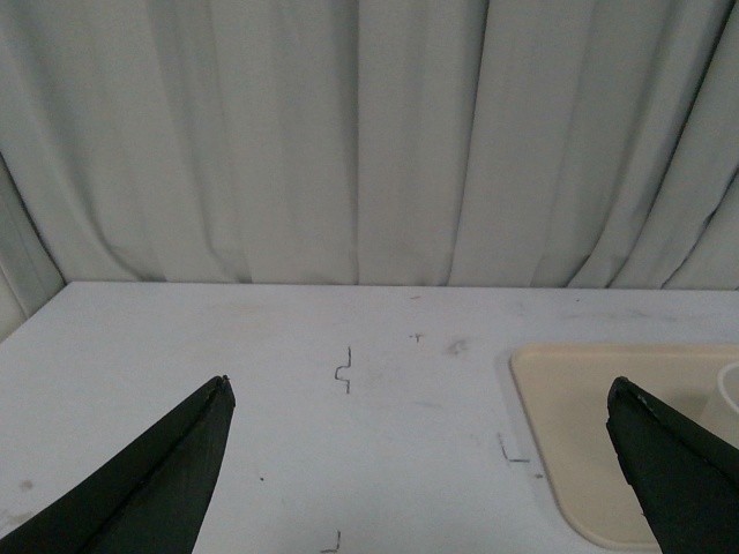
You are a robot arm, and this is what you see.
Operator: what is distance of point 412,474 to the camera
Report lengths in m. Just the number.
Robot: 0.373
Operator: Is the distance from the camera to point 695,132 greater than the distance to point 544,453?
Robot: yes
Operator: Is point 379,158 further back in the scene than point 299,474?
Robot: yes
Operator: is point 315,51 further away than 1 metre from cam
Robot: no
